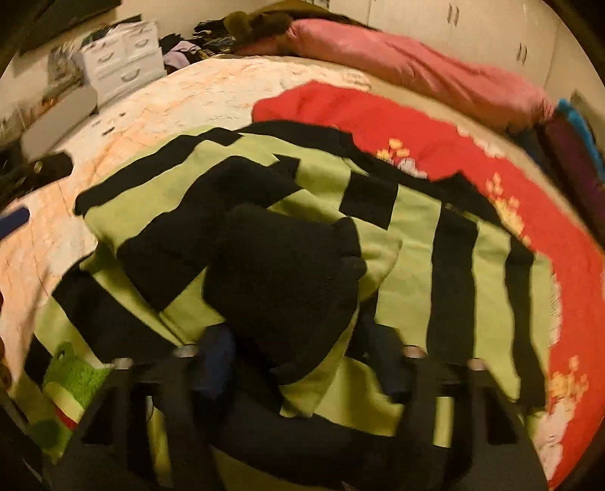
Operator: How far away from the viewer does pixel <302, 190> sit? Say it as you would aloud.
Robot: five inches
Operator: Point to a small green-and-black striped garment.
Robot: <416, 264>
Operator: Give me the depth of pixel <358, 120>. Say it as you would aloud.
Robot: eleven inches
